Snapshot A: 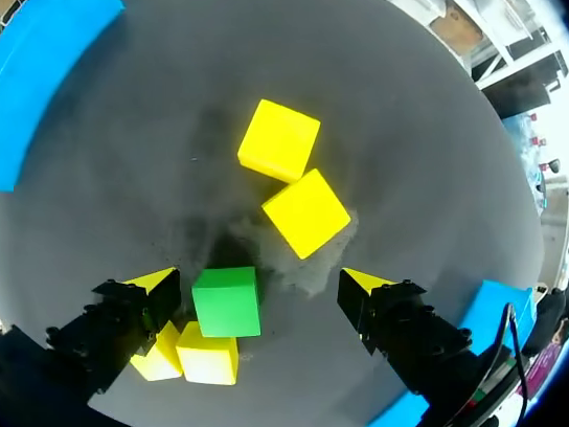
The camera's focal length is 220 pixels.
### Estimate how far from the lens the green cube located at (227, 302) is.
~8.8 centimeters

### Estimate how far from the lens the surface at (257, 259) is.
~11.9 centimeters

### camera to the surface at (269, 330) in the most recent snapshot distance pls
~12.2 centimeters

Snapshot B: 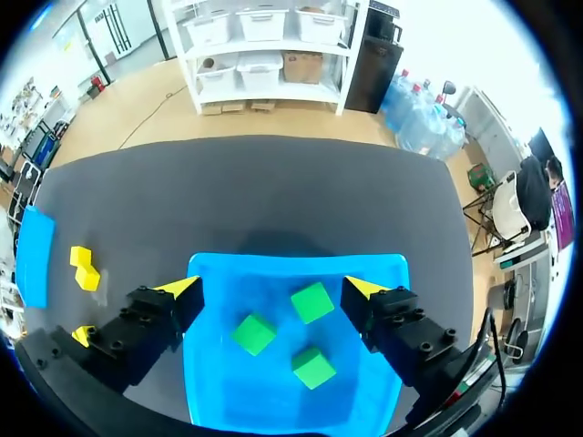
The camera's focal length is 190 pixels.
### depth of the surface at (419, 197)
~23.0 centimeters

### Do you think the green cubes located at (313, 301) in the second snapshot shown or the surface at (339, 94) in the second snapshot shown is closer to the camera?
the green cubes located at (313, 301) in the second snapshot shown

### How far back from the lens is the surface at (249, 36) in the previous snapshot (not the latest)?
~11.0 centimeters

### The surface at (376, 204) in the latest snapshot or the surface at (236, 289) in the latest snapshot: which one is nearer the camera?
the surface at (236, 289) in the latest snapshot

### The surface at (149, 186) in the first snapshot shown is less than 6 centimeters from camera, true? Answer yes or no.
no

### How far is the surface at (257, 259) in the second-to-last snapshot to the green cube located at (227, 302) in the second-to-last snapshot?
~3.6 centimeters

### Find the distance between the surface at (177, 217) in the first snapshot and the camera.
~11.3 centimeters

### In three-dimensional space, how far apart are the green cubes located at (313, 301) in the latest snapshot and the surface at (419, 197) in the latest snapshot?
~21.9 centimeters

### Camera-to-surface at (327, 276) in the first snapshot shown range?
~12.4 centimeters

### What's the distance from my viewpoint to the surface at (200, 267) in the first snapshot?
~11.6 centimeters

